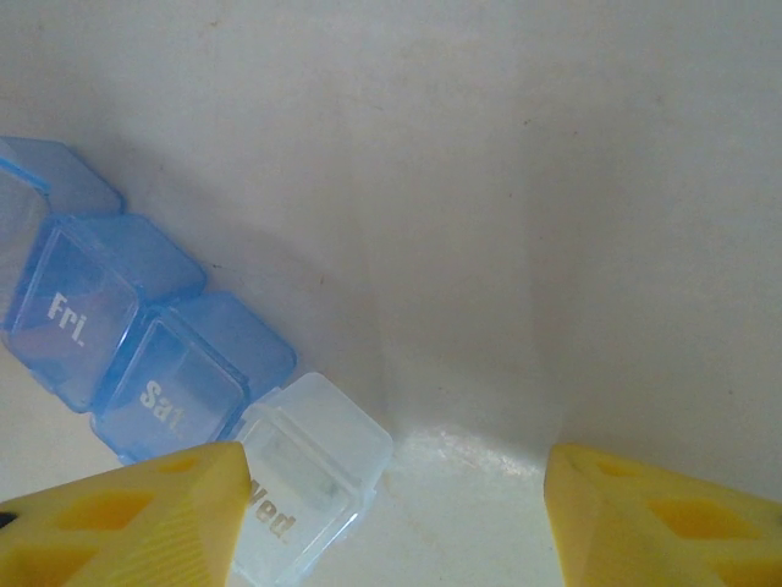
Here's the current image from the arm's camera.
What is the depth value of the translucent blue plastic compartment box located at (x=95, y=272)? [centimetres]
The image puts the translucent blue plastic compartment box located at (x=95, y=272) at a depth of 9.7 centimetres.
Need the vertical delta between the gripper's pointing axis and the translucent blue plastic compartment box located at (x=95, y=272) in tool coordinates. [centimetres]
In the wrist camera image, the vertical offset of the translucent blue plastic compartment box located at (x=95, y=272) from the gripper's pointing line is 3.3 centimetres up.
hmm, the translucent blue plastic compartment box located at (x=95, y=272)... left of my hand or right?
To center on the translucent blue plastic compartment box located at (x=95, y=272), the arm must translate left.
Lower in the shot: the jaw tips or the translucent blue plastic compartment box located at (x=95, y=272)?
In the shot, the jaw tips appear lower than the translucent blue plastic compartment box located at (x=95, y=272).
